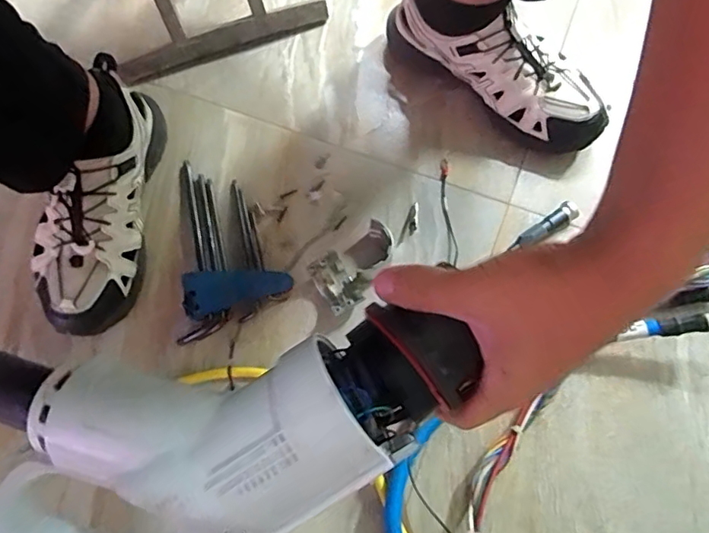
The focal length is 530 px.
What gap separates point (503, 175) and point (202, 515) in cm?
48.0

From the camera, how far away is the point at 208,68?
0.658 meters

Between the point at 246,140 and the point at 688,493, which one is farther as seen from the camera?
the point at 246,140

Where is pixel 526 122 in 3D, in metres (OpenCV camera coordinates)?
(0.189, -0.159, 0.582)

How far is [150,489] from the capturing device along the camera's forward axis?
26.0 cm

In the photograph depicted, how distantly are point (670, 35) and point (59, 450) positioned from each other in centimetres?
36.0

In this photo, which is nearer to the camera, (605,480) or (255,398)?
(255,398)

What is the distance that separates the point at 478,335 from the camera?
0.258m

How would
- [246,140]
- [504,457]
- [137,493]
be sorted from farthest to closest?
1. [246,140]
2. [504,457]
3. [137,493]

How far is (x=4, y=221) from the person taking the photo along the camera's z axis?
2.017 feet

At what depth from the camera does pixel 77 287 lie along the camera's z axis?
20.19 inches

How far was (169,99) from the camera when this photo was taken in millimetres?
640

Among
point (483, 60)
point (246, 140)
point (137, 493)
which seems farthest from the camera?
point (246, 140)

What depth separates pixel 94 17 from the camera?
0.712 meters

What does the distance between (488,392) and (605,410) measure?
12.33 inches

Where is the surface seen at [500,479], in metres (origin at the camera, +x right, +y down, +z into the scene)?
(0.137, 0.200, 0.496)

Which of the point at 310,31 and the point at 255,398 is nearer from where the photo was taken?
the point at 255,398

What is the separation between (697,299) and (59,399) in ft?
1.866

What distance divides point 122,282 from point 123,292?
0.036 feet

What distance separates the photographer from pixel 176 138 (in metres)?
0.623

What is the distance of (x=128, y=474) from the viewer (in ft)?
0.877

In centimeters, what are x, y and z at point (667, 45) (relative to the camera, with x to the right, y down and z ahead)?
(13.2, -9.3, 22.3)

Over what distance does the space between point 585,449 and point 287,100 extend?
0.503m
